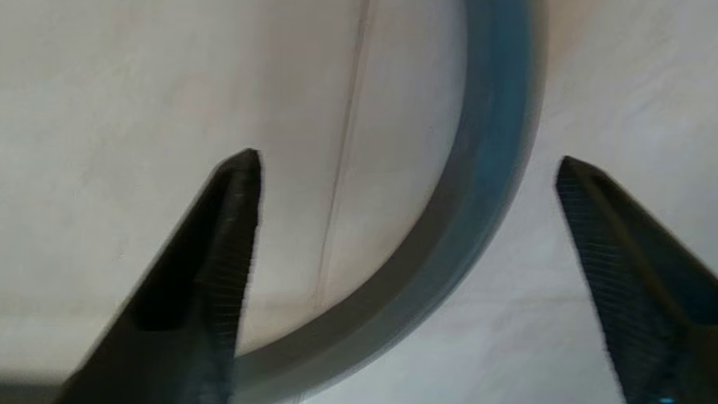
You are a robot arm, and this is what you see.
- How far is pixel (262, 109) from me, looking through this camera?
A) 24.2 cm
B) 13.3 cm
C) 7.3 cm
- B
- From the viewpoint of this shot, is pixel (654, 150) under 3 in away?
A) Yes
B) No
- B
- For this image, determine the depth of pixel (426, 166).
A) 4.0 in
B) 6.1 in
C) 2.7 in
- B
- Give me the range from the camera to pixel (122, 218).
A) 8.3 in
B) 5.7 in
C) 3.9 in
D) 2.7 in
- B
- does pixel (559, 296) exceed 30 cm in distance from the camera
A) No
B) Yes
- A
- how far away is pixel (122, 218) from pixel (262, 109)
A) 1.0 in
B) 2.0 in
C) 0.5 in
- B
